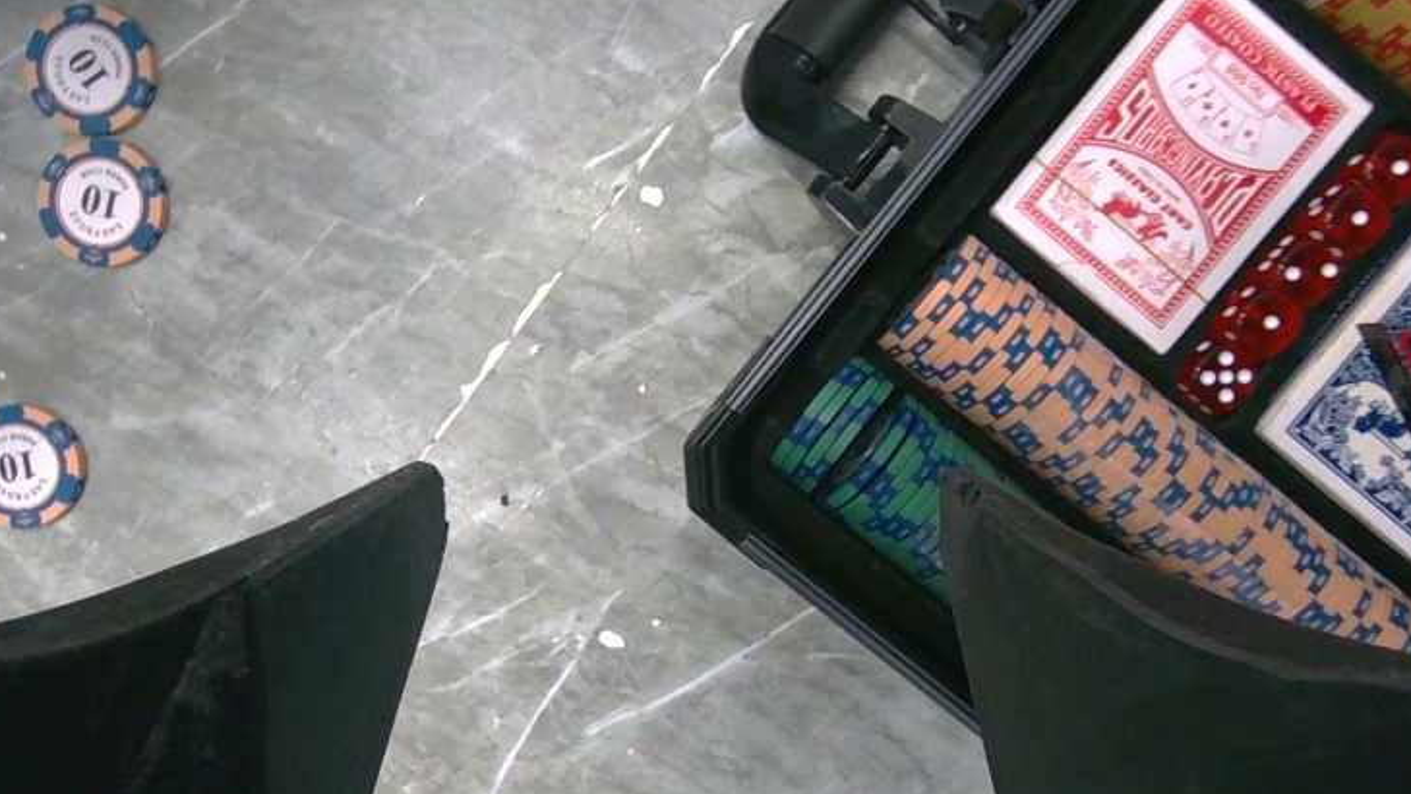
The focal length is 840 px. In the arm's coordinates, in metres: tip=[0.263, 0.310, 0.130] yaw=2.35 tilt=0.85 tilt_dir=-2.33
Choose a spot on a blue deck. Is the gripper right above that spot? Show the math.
Blue deck: at (1359, 434)
Where the gripper would land: (708, 446)
Gap right in the image ≈ 0.187 m
Gap up in the image ≈ 0.000 m
Image right, in the arm's axes = (cos(yaw), sin(yaw)) = (cos(2.35), sin(2.35)) = (-0.703, 0.711)
Image up, in the arm's axes = (-sin(yaw), cos(yaw)) = (-0.711, -0.703)
Move = gap right · image right + gap up · image up = 0.187 · (-0.703, 0.711) + 0.000 · (-0.711, -0.703) = (-0.131, 0.133) m
New position = tip + move = (0.263, 0.310) + (-0.131, 0.133) = (0.132, 0.443) m
Distance to move = √((-0.131)² + 0.133²) = 0.187 m
Lined up (within 0.02 m)? 0.187 ≥ 0.02, so no
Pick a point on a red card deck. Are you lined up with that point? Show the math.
Red card deck: at (1185, 152)
Where the gripper would land: (708, 446)
Gap right in the image ≈ 0.133 m
Gap up in the image ≈ 0.081 m
Image right, in the arm's axes = (cos(yaw), sin(yaw)) = (cos(2.35), sin(2.35)) = (-0.703, 0.711)
Image up, in the arm's axes = (-sin(yaw), cos(yaw)) = (-0.711, -0.703)
Move = gap right · image right + gap up · image up = 0.133 · (-0.703, 0.711) + 0.081 · (-0.711, -0.703) = (-0.151, 0.038) m
New position = tip + move = (0.263, 0.310) + (-0.151, 0.038) = (0.112, 0.348) m
Distance to move = √((-0.151)² + 0.038²) = 0.156 m
Lined up (within 0.02 m)? 0.156 ≥ 0.02, so no
